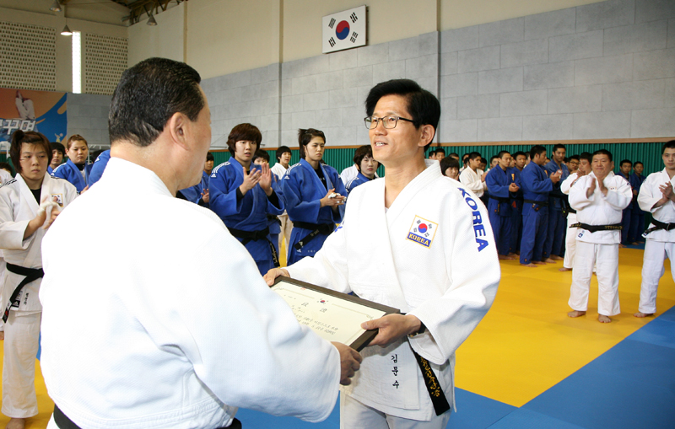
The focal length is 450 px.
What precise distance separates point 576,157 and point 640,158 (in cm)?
147

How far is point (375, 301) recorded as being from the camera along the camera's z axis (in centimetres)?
175

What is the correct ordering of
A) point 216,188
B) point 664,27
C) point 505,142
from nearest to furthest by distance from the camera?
point 216,188, point 664,27, point 505,142

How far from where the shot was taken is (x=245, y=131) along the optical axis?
4215 mm

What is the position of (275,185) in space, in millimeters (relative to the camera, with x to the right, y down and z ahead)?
(-631, -292, 4602)

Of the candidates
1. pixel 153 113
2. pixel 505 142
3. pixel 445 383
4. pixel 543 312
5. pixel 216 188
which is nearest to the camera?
pixel 153 113

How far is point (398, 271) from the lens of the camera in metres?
1.68

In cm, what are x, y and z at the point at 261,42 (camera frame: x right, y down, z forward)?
(-244, -556, 1462)

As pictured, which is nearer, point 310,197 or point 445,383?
point 445,383

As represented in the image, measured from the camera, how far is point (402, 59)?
11.3 meters

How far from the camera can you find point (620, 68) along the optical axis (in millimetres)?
8656

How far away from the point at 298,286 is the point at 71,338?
2.83ft

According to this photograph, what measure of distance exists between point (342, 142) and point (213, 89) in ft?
20.2

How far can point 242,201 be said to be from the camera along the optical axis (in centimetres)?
400

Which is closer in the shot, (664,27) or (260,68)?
(664,27)

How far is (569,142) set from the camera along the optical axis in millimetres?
9297

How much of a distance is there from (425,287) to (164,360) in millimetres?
998

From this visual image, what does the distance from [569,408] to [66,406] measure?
3.11 m

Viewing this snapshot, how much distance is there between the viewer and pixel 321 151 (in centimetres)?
464

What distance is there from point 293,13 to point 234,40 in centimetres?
279

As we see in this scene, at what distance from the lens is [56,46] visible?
17.3 m

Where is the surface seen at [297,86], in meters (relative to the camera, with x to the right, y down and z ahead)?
(-1.22, -3.89, 13.71)

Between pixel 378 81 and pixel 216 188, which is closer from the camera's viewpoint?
pixel 216 188
